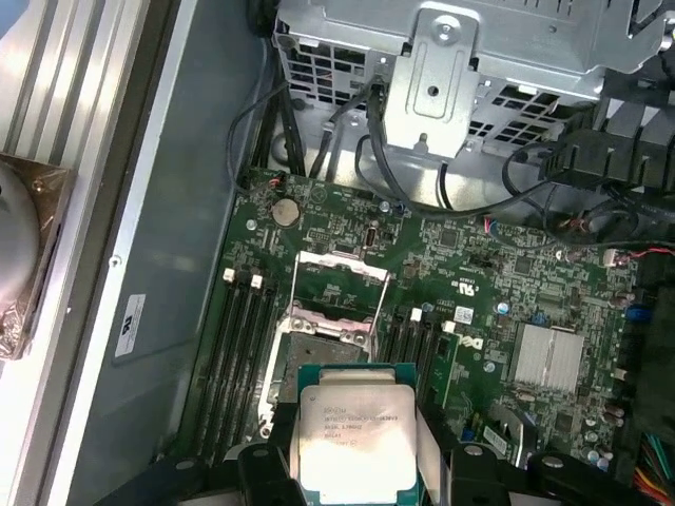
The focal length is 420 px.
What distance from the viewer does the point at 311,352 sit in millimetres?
304

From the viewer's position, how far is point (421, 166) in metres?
0.330

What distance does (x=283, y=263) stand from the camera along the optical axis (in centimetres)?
31.2

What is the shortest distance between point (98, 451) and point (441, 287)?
0.767 feet

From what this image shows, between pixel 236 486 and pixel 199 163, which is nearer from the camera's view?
pixel 236 486

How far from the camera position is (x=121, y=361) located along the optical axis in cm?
20.2

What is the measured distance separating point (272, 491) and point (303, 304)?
220mm

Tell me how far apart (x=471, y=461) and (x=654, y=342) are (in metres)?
0.255

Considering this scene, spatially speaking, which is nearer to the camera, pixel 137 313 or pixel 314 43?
pixel 137 313

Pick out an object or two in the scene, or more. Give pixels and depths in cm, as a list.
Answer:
- cpu cover [338,261]: 26.7 cm
- finned heatsink [545,355]: 29.4 cm

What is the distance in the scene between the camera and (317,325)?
0.988 ft

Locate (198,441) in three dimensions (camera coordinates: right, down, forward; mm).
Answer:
(-99, 133, 302)

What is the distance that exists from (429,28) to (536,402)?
26.2 centimetres

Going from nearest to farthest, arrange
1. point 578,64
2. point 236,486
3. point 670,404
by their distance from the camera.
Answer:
1. point 236,486
2. point 578,64
3. point 670,404

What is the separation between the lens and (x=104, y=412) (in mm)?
198

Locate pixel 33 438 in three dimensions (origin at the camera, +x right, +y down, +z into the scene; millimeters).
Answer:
(-116, 69, 159)

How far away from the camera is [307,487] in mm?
150

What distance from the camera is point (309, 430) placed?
0.151 meters
